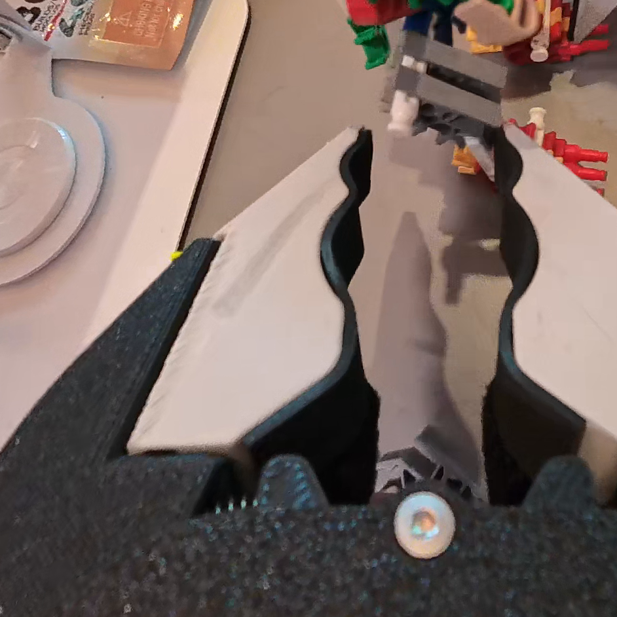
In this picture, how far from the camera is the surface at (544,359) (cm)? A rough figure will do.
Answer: Close to 7 cm.
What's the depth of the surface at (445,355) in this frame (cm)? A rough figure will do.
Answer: That's 17 cm.
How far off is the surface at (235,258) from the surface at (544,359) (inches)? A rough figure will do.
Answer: Best guess: 2 in.
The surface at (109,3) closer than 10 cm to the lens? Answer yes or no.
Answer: No
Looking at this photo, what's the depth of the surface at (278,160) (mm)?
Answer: Maybe 211 mm.
